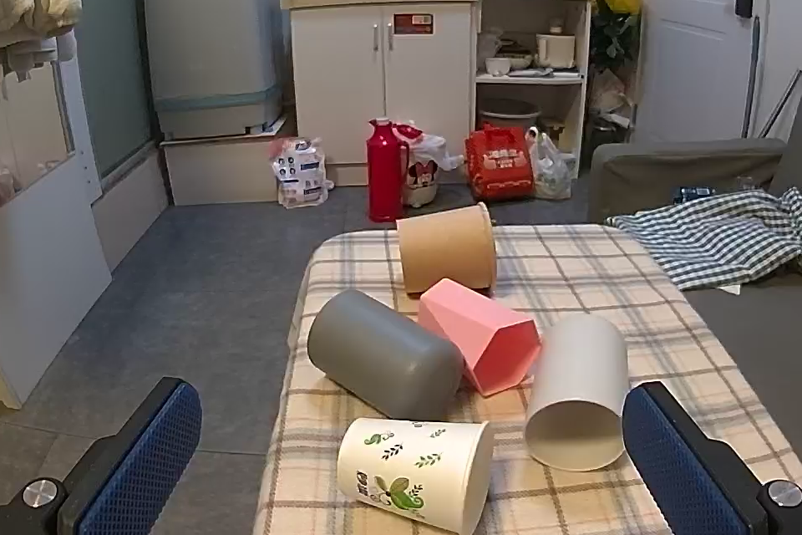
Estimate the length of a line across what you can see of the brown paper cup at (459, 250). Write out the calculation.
Real size ≈ 8.8 cm
Edge pixels: (400, 259), (495, 246)
Size in pixels = √((495 − 400)² + (259 − 246)²) = 96 px
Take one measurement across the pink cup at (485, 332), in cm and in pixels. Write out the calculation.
Real size ≈ 10.6 cm
Edge pixels: (442, 280), (523, 378)
Size in pixels = √((523 − 442)² + (378 − 280)²) = 127 px
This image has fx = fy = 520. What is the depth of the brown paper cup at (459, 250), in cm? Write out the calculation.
Depth = focal length × real size ÷ size in pixels = 520 × 8.8 ÷ 96 = 47.7 cm
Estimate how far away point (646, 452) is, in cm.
8.9
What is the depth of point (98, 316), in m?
1.31
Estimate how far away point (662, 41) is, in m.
1.87
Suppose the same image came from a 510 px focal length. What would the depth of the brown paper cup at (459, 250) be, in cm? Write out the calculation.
Depth = focal length × real size ÷ size in pixels = 510 × 8.8 ÷ 96 = 46.8 cm
